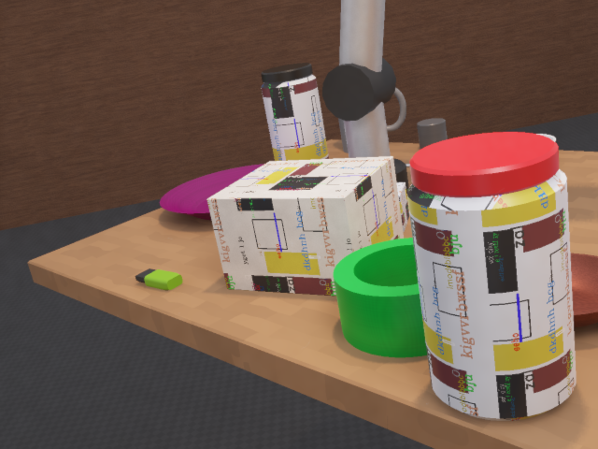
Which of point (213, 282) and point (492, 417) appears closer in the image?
point (492, 417)

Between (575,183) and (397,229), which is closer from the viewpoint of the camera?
(397,229)

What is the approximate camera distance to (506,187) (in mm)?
359

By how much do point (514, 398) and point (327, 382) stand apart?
14.3cm

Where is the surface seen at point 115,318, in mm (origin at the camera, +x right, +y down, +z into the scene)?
(-728, 372, 2775)

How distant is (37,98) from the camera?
4.108m

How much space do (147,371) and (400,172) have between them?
5.632ft

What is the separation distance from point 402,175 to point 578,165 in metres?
0.211

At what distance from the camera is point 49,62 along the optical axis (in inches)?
159.59

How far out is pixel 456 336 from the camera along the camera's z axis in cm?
39.6

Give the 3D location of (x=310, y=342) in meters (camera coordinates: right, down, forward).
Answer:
(0.009, 0.091, 0.536)

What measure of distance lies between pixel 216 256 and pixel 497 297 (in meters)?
0.420

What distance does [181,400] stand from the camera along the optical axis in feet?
6.948

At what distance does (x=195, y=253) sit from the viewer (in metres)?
0.770

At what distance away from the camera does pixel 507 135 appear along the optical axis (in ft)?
1.358

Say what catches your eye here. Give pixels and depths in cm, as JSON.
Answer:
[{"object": "cylinder", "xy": [431, 131], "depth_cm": 98.5}]

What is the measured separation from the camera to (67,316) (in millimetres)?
2874
